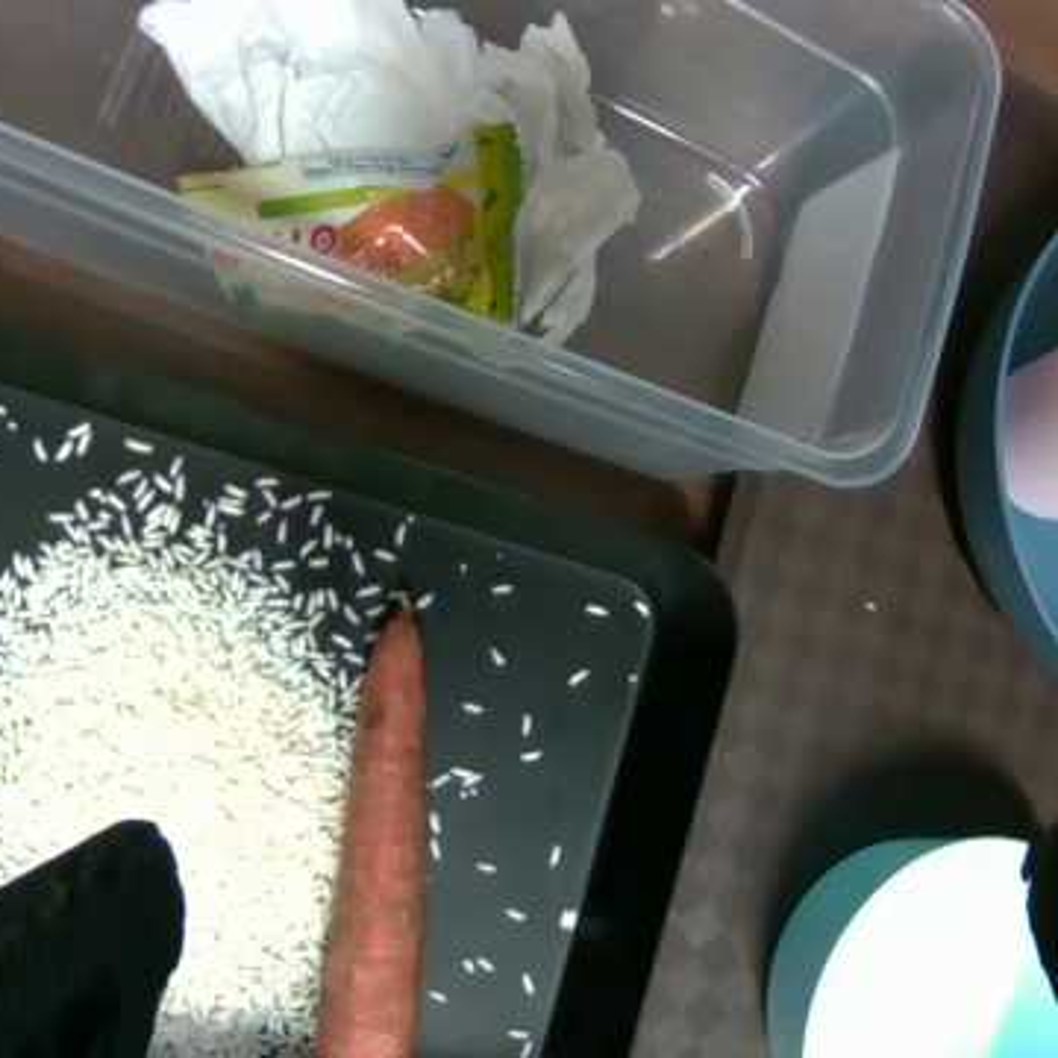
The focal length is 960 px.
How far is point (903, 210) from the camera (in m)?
0.26
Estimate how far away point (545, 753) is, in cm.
29.2
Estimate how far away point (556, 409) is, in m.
0.25
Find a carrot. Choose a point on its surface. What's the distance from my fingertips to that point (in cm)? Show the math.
Where the fingertips would meet: pixel (587, 868), depth ≈ 9.5 cm
Carrot: pixel (371, 968), depth ≈ 25.0 cm
Forward = object depth − fingertip depth = 25.0 − 9.5 = 15.5 cm
Right of the fingertips ≈ -5.8 cm
Down from the fingertips ≈ 8.1 cm
Distance = √(forward² + right² + down²) = √(15.5² + (-5.8)² + 8.1²) = 18.4 cm
